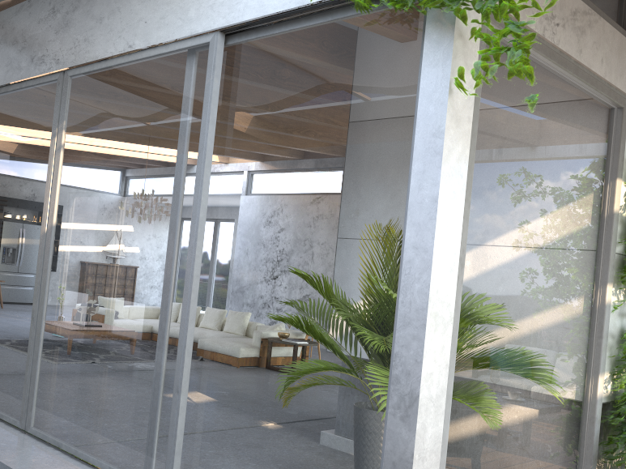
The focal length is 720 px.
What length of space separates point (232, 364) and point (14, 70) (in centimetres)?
361

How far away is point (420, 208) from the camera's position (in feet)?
10.1

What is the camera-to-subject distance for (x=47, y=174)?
5.43 m

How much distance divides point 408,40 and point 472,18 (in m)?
0.31

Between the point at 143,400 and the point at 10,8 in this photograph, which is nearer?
the point at 143,400

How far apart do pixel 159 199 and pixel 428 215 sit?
1.97 metres

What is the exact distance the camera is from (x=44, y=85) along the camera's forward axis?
5638 millimetres

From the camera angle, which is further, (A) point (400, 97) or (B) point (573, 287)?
(B) point (573, 287)

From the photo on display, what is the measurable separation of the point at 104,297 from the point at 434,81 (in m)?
2.71

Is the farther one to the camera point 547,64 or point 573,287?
point 573,287

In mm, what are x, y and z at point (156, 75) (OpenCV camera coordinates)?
(-995, -1009, 4574)

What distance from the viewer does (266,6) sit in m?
3.89

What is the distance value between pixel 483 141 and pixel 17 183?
400 centimetres

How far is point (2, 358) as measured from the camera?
5.65 m

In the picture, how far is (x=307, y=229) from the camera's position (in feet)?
12.0

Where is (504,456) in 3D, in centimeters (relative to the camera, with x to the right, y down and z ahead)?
(98, 113, 366)

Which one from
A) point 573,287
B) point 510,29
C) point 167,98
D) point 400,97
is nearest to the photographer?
point 510,29

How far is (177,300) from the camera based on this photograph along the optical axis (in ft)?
13.7

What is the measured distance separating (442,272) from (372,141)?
29.4 inches

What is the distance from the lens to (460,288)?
3206 mm

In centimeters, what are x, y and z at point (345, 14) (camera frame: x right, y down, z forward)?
(16, -109, 362)

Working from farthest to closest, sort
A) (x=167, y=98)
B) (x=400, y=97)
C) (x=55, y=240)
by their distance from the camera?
(x=55, y=240)
(x=167, y=98)
(x=400, y=97)

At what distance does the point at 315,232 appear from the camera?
3.61 meters
